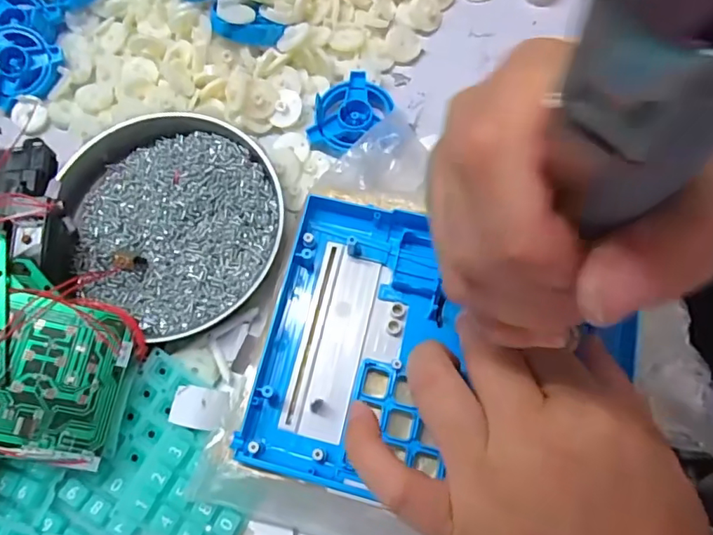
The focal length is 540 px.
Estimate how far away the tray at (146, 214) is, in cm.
31.4
